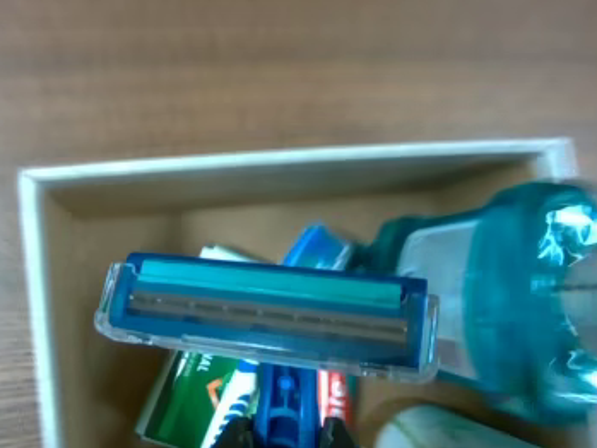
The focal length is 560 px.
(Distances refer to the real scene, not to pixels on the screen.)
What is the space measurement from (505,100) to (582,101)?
5.4 cm

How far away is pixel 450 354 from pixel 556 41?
0.238 meters

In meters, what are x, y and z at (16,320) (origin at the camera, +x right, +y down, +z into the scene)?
(-0.130, 0.045, 0.252)

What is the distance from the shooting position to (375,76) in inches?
12.29

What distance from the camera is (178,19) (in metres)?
0.290

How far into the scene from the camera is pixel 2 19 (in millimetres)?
268

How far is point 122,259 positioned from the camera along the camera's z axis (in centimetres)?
26.5

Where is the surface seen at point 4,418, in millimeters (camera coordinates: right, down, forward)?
(-133, 88, 245)

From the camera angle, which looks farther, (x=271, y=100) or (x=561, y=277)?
(x=271, y=100)

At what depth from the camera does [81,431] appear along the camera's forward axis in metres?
0.206

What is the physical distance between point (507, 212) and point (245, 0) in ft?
0.626

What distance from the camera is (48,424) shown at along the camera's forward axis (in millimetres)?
160

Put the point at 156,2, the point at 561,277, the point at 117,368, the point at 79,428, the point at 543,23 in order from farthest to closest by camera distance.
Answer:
the point at 543,23
the point at 156,2
the point at 117,368
the point at 79,428
the point at 561,277

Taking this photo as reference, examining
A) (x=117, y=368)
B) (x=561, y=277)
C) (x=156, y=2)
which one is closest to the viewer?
(x=561, y=277)

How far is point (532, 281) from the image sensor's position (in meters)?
0.168

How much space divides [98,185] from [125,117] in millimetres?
97

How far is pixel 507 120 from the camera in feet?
1.080

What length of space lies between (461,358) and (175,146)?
0.560ft

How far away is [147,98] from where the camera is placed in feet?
0.920

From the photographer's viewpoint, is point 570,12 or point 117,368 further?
point 570,12

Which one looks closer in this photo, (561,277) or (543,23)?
(561,277)

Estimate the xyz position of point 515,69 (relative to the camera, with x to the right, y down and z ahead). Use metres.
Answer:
(0.129, -0.092, 0.335)

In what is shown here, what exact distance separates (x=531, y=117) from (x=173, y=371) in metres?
0.250
